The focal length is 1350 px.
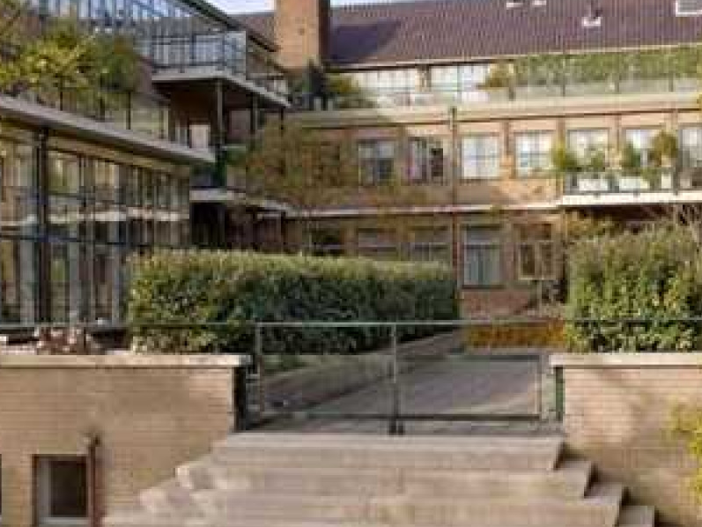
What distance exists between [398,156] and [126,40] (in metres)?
16.6

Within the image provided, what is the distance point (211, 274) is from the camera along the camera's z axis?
574 inches

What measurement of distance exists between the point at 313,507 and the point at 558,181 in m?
33.1

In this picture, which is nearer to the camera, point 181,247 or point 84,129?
point 84,129

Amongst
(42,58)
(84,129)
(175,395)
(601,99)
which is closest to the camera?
(42,58)

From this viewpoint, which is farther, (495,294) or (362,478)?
(495,294)

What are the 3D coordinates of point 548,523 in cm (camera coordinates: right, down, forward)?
(158, 209, 1102)

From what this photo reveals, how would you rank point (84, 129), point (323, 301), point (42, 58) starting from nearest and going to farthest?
1. point (42, 58)
2. point (323, 301)
3. point (84, 129)

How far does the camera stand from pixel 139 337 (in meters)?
14.3

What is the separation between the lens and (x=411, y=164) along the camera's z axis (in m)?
48.9

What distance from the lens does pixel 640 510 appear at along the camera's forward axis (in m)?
11.6

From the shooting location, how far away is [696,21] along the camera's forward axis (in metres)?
52.6

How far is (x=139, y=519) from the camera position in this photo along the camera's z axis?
11.6m

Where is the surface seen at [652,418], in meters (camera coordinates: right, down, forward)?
(2.62, 1.35, 12.01)

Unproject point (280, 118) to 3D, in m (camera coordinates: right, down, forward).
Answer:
(-2.41, -4.93, 45.84)

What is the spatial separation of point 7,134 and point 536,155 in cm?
2566

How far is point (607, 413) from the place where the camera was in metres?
12.1

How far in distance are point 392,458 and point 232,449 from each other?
156 centimetres

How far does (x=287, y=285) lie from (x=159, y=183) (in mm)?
17472

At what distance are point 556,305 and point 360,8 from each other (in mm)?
25357

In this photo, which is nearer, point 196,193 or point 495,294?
point 196,193

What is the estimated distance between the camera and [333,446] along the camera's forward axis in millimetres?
12294

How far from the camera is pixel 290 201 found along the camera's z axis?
42.1m
